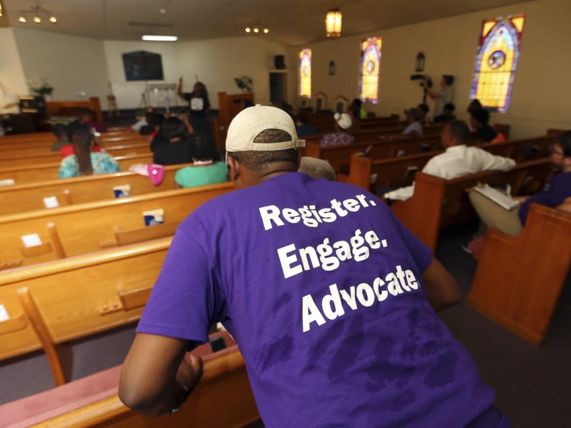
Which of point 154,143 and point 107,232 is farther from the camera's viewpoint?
point 154,143

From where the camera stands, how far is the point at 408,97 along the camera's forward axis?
28.0 feet

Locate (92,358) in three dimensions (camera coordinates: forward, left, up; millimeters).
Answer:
(1989, 1153, -862)

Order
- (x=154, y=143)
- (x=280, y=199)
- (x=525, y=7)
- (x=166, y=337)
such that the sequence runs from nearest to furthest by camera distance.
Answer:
(x=166, y=337) < (x=280, y=199) < (x=154, y=143) < (x=525, y=7)

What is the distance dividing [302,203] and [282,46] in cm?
1340

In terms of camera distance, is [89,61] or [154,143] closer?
[154,143]

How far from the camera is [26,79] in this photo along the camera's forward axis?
29.4 ft

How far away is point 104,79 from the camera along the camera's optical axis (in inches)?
483

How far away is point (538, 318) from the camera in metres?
2.07

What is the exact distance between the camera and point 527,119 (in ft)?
20.9

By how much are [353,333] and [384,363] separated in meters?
0.08

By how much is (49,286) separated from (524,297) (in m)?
2.57

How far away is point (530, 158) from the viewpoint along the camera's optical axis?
4383mm

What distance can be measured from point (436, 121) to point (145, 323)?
7.41 meters

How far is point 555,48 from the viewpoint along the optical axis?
5767mm

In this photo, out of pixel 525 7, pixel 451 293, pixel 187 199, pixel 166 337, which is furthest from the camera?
pixel 525 7

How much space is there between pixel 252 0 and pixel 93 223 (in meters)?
7.15

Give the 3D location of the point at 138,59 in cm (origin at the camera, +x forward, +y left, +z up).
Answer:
(1290, 569, 598)

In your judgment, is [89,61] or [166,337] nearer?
[166,337]

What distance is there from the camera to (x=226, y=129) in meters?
7.35

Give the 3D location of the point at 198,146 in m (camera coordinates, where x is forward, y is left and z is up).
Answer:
(2.56, 0.67, 0.51)

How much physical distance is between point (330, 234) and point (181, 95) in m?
13.3

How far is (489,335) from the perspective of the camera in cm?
216
